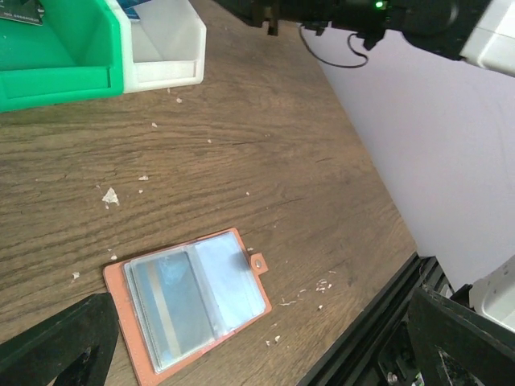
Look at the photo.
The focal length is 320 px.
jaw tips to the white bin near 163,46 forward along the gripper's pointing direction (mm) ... 386
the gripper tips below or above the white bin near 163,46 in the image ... below
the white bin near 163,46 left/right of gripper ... left
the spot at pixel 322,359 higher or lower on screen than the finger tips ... lower
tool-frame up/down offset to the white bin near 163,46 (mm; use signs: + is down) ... -77
